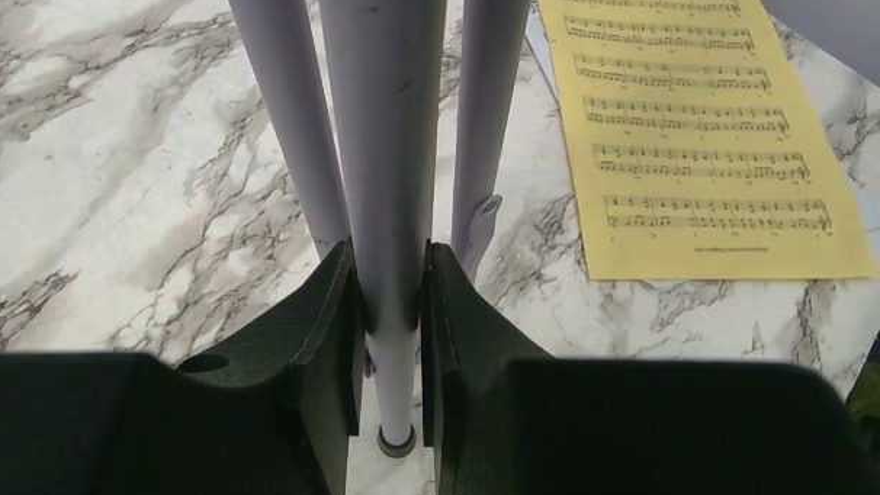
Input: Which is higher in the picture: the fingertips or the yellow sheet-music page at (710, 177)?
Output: The yellow sheet-music page at (710, 177) is higher in the picture.
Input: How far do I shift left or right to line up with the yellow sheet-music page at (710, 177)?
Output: 21.7 cm right, more or less.
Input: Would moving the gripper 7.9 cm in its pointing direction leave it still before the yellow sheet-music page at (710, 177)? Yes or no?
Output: Yes
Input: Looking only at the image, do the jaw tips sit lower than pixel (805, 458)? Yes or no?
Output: No.
